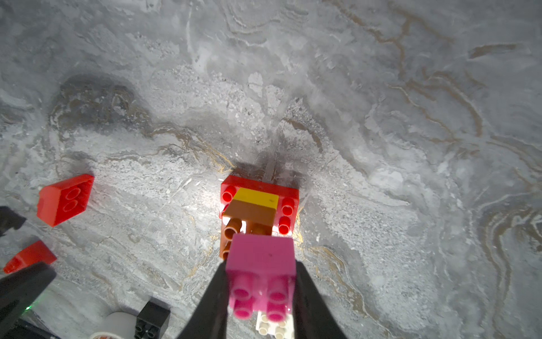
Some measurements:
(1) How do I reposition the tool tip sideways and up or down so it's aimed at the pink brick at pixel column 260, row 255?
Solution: 0.1 in to the left, 0.4 in up
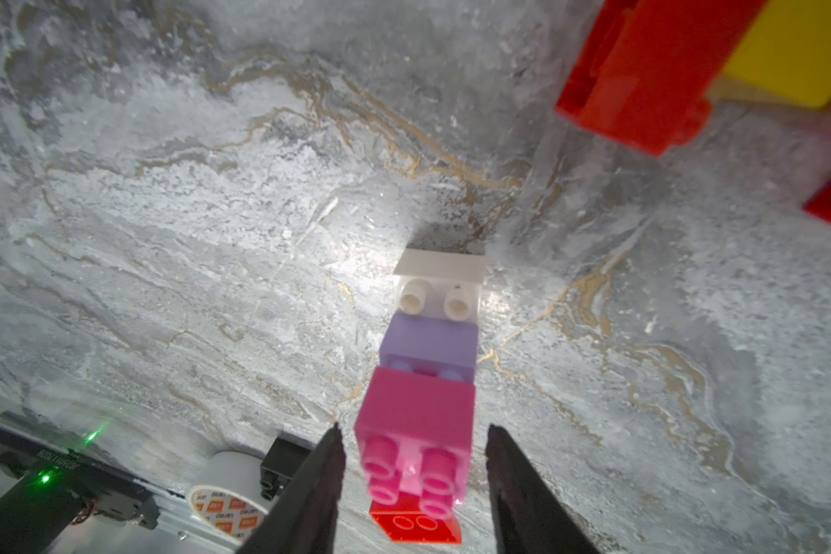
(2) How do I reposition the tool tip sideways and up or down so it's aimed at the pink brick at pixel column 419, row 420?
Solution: 0.0 in to the left, 0.7 in up
